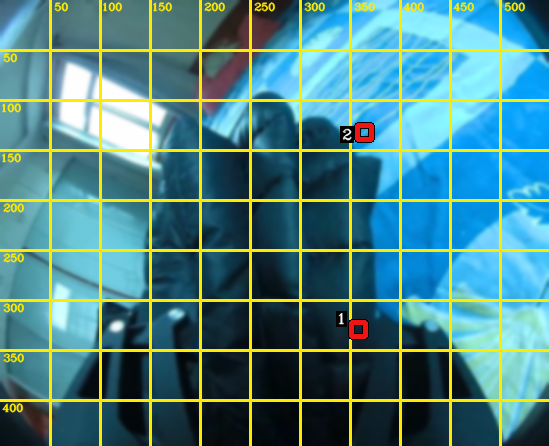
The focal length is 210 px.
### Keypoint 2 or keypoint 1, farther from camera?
When keypoint 2 and keypoint 1 are compared by camera distance, the farther is keypoint 2.

